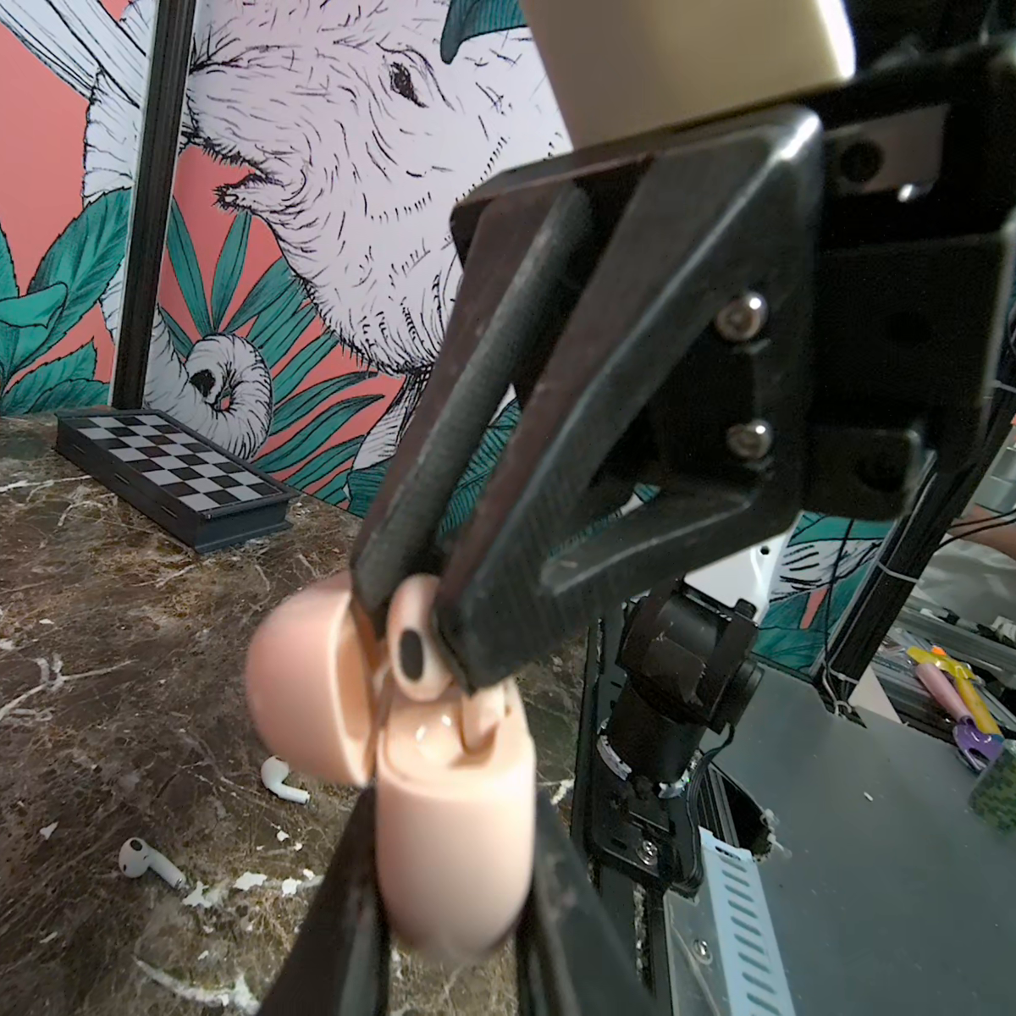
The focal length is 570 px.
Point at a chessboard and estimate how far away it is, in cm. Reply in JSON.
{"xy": [198, 492], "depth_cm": 56.6}
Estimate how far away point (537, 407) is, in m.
0.077
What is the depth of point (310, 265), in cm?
76.1
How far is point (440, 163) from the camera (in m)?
0.687
